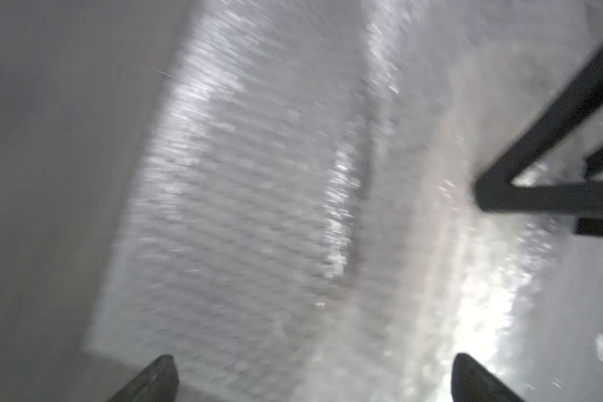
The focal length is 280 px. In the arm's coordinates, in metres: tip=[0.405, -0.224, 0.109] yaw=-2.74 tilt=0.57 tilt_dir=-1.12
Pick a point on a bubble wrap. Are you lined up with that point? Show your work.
Bubble wrap: at (313, 266)
Where the gripper would land: (309, 311)
Gap right in the image ≈ 0.003 m
Gap up in the image ≈ 0.027 m
Image right, in the arm's axes = (cos(yaw), sin(yaw)) = (cos(-2.74), sin(-2.74)) = (-0.920, -0.391)
Image up, in the arm's axes = (-sin(yaw), cos(yaw)) = (0.391, -0.920)
Move = gap right × image right + gap up × image up = 0.003 × (-0.920, -0.391) + 0.027 × (0.391, -0.920) = (0.008, -0.026) m
Target = tip + move = (0.405, -0.224) + (0.008, -0.026) = (0.413, -0.250) m
Length of the move = √(0.008² + (-0.026)²) = 0.027 m
Lined up (within 0.02 m)? 0.027 ≥ 0.02, so no
